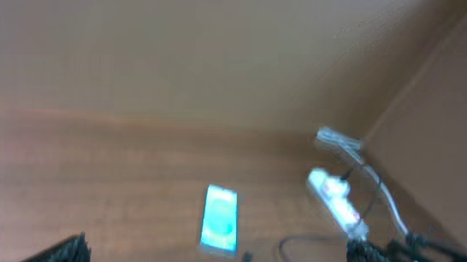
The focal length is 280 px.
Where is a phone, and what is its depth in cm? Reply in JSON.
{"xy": [218, 229], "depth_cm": 53.1}
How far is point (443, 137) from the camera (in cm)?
82.1
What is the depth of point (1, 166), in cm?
48.1
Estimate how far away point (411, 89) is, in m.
0.921
